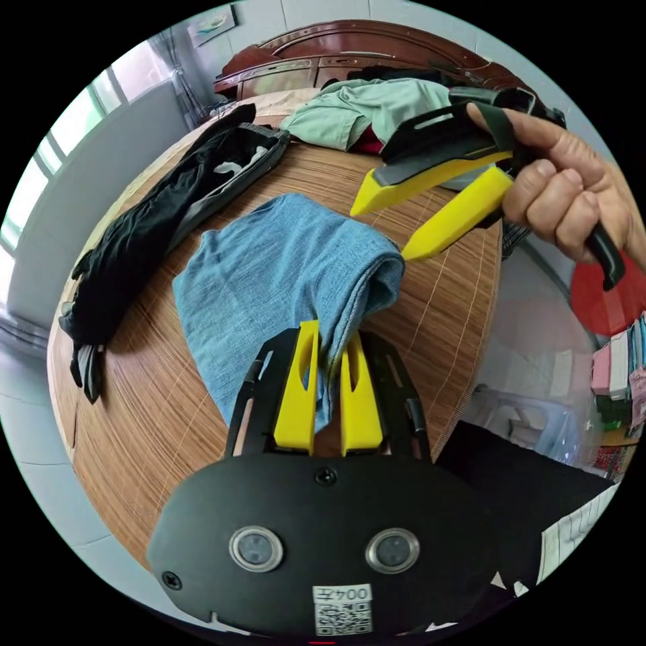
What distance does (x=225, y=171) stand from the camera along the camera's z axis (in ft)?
1.29

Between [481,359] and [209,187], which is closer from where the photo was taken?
[481,359]

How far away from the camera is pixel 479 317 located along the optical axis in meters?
0.29

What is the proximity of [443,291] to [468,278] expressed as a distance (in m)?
0.08

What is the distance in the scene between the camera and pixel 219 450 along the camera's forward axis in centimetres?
26.0

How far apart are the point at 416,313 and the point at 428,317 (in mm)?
25

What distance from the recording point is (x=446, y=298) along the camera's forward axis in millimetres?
304

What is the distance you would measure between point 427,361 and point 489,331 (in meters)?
0.15

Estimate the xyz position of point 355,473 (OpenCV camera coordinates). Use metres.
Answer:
(0.009, 0.044, 0.047)

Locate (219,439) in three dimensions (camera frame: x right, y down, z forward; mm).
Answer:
(-183, 191, 267)

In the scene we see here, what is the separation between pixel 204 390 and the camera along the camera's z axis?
0.29 meters

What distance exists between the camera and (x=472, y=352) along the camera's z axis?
0.27m

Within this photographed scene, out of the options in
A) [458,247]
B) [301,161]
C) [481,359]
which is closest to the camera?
[481,359]

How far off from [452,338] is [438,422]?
0.14 m

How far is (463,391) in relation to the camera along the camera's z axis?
0.26 metres

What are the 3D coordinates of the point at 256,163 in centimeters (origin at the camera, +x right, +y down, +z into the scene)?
(-19.2, -46.2, 38.8)

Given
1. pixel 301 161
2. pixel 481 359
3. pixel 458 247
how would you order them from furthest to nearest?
pixel 301 161, pixel 458 247, pixel 481 359

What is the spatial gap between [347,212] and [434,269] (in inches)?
8.67

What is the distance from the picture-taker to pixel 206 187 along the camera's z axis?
0.38 metres

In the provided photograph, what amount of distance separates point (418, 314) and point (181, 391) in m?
0.46

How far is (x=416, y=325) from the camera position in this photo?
0.29 m

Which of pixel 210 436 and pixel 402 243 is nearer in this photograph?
pixel 210 436

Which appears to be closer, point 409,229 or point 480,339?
point 480,339
